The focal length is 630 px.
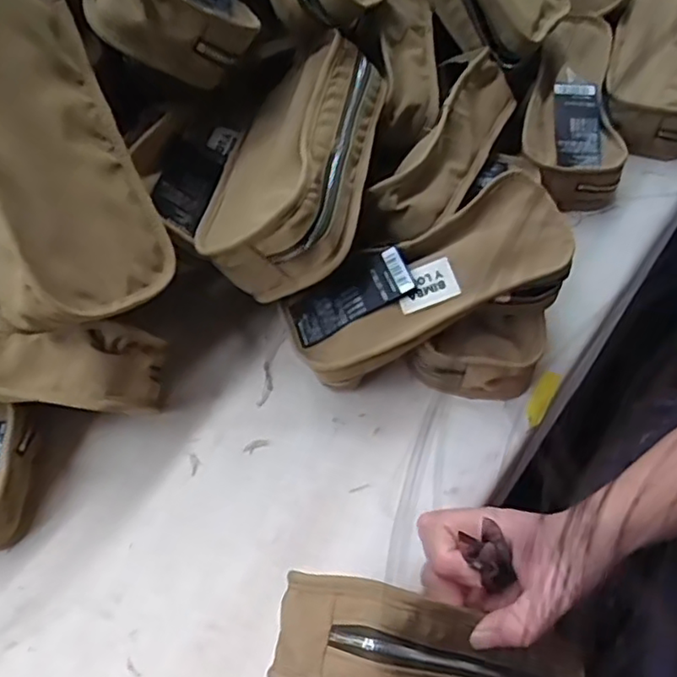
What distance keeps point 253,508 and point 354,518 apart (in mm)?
65

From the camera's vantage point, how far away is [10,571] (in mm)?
399

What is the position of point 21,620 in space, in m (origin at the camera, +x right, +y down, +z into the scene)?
(-0.182, 0.163, 0.385)

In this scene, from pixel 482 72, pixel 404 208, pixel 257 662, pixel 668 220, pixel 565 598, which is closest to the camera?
pixel 565 598

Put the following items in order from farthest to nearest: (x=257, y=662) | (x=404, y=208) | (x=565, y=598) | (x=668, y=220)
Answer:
(x=668, y=220) → (x=404, y=208) → (x=257, y=662) → (x=565, y=598)

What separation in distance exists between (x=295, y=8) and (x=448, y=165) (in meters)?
0.146

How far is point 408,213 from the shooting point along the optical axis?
1.354ft

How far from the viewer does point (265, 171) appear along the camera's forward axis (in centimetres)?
39.9

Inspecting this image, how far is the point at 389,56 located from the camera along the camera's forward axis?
46.5 centimetres

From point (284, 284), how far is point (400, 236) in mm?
88

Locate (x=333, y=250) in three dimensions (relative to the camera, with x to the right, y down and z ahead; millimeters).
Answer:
(-3, -52, 370)

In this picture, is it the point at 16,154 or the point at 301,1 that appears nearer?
the point at 16,154

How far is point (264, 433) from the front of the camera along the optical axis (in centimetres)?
43.3

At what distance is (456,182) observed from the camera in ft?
1.454

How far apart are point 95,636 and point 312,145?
12.49 inches

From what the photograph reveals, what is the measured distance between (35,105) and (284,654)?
1.003ft

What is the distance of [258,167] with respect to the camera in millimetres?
409

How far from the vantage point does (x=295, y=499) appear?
41.2cm

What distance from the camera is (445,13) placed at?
49.6 centimetres

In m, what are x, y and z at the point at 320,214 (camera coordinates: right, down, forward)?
(-0.010, -0.072, 0.369)

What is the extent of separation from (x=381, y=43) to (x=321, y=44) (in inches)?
1.77

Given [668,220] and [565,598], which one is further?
[668,220]

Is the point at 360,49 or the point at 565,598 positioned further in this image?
the point at 360,49
